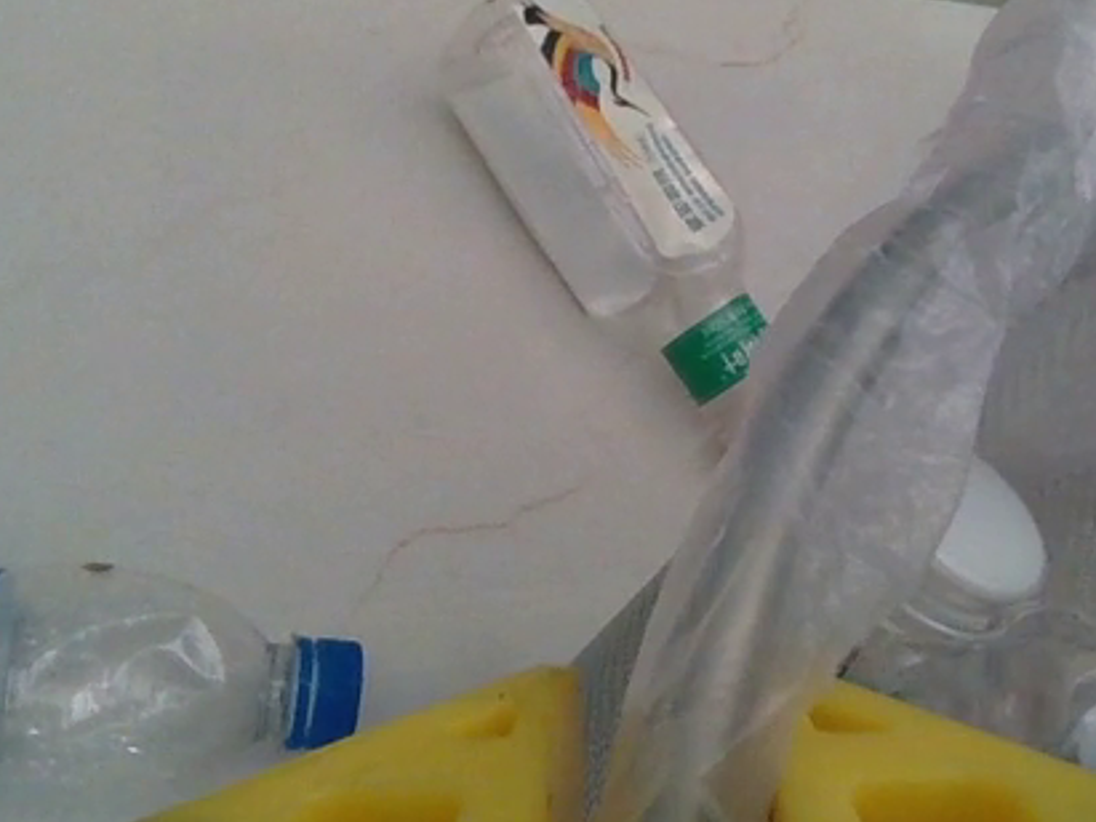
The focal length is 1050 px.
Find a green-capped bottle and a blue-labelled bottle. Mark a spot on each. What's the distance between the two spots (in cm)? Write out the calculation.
Green-capped bottle: at (604, 172), depth: about 39.0 cm
Blue-labelled bottle: at (33, 687), depth: about 25.4 cm
Difference in the image plane: about 19.8 cm
Depth difference = 39.0 - 25.4 = 13.6 cm
Distance = sqrt(difference in the image plane^2 + depth difference^2) = sqrt(19.8^2 + 13.6^2) = 24.0 cm
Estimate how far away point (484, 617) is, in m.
0.354
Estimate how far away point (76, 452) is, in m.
0.328
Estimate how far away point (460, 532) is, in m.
0.364
